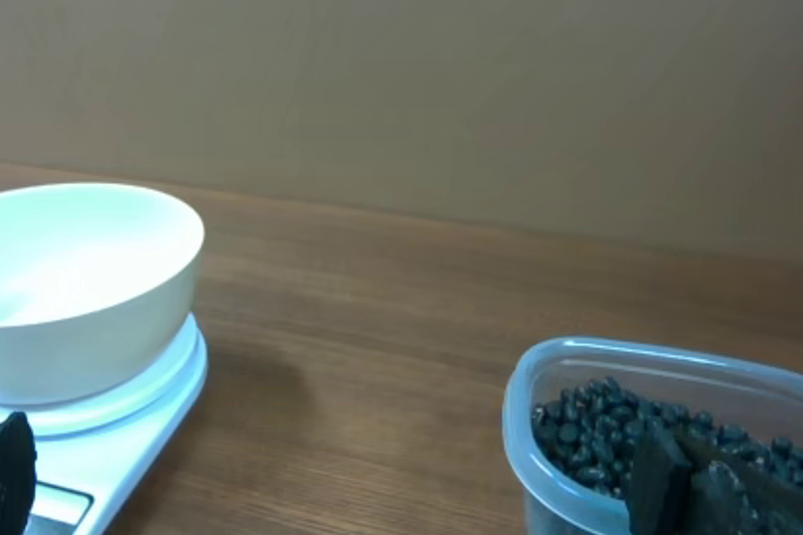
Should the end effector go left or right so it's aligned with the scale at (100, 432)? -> Left.
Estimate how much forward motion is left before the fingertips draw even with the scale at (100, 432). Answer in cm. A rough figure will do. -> 18 cm.
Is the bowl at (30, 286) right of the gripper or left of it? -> Left.
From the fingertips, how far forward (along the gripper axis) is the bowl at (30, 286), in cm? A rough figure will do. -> 28 cm.
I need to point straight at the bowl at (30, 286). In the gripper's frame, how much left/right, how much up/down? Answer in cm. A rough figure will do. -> Left: 20 cm, down: 13 cm.
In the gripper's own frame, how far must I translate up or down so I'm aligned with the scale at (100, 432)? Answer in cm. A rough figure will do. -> Down: 16 cm.
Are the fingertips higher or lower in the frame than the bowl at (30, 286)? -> Lower.
